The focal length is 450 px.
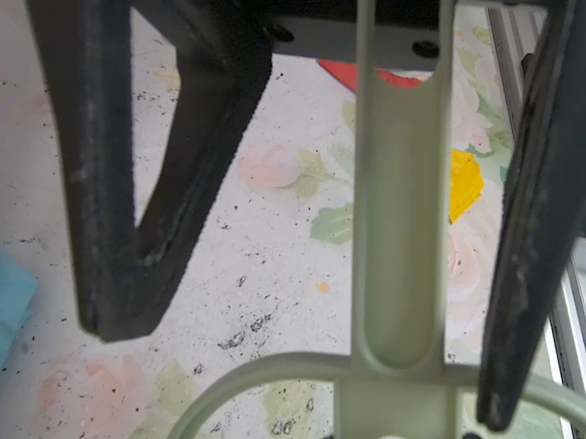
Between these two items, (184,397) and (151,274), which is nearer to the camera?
(151,274)

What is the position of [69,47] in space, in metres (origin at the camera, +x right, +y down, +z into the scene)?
(-0.034, -0.026, 0.082)

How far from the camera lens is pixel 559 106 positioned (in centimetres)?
5.4

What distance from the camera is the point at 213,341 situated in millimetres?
269

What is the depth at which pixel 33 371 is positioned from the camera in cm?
25.1

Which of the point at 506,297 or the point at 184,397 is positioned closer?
the point at 506,297

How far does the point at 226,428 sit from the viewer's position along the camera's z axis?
0.25m

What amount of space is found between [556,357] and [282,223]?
0.727ft

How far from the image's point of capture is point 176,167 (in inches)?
4.45

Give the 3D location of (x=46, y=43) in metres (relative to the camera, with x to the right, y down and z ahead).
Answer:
(-0.038, -0.027, 0.084)

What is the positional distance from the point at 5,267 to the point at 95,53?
206 mm

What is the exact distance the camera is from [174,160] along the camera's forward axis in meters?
0.11

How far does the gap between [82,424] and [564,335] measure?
0.31 meters

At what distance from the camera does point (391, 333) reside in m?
0.09

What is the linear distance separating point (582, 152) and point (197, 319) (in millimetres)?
243

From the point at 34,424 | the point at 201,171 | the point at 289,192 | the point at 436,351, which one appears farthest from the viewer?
the point at 289,192

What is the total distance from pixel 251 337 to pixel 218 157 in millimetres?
173

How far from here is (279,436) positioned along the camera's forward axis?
0.25m

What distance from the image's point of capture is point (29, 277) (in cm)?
26.1

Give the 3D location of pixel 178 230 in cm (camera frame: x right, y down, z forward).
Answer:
(-2.3, 0.2, 10.7)

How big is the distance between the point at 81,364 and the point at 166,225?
18.0cm

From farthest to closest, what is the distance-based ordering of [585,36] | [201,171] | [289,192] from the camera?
[289,192] → [201,171] → [585,36]

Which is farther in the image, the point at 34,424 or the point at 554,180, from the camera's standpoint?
the point at 34,424
